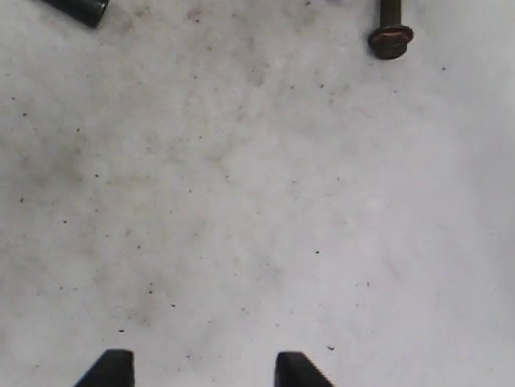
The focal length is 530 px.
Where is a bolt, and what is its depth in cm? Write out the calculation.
Pixel: (389, 40)
Edges: (374, 30), (411, 30)
Apparent span = 411 - 374 = 37 px
True span ≈ 1.7 cm
Depth = focal length × true span / apparent span = 530 × 1.7 / 37 = 24.4 cm
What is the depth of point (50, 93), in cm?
21.4
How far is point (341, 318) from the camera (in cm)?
25.2
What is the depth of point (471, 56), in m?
0.281
